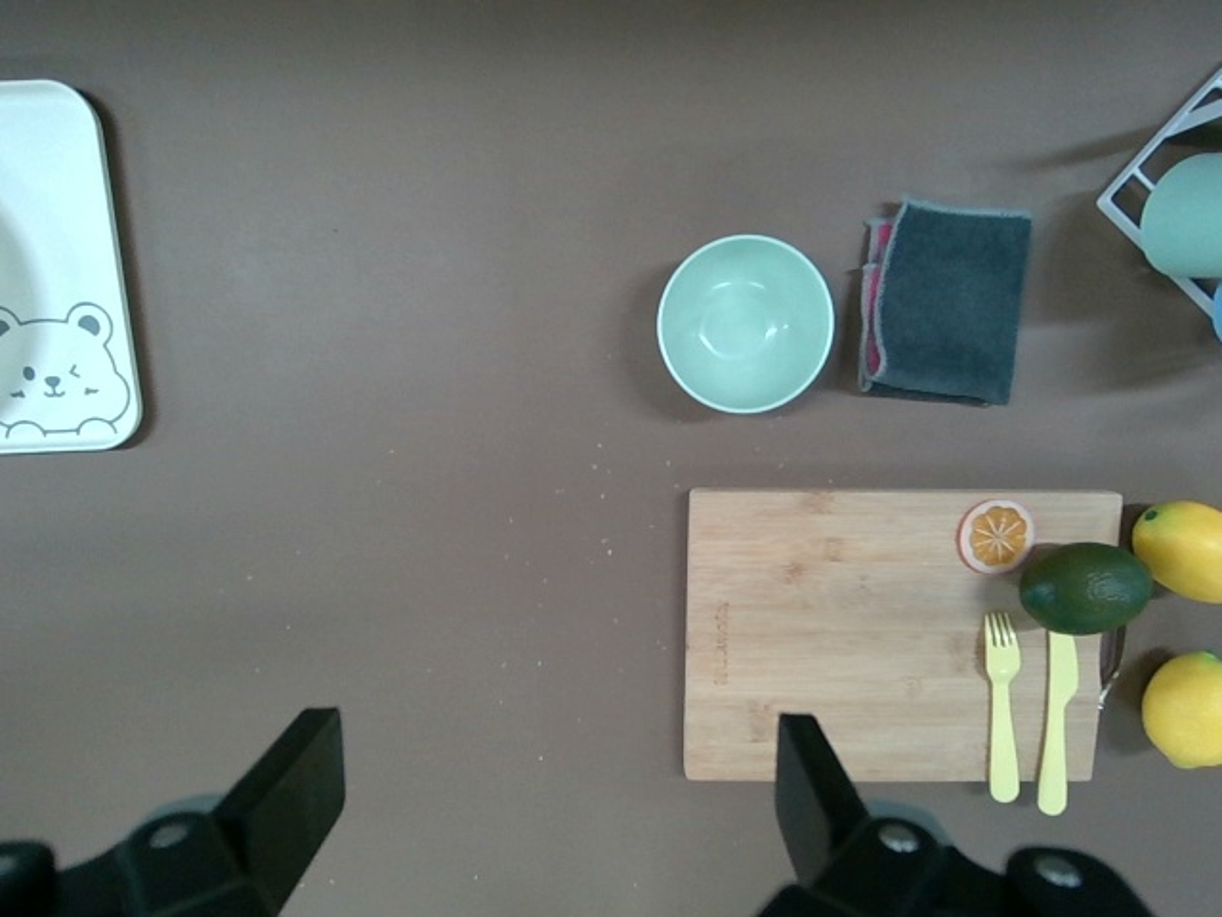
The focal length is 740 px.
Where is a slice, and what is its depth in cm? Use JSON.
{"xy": [999, 526], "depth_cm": 55.7}
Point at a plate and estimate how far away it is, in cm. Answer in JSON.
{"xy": [69, 390], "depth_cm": 56.7}
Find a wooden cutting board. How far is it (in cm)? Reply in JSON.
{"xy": [837, 606], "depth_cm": 57.3}
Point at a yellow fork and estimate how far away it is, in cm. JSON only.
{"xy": [1003, 660], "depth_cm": 56.7}
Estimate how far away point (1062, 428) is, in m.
0.563
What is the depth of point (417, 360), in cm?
56.5
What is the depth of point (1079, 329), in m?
0.553
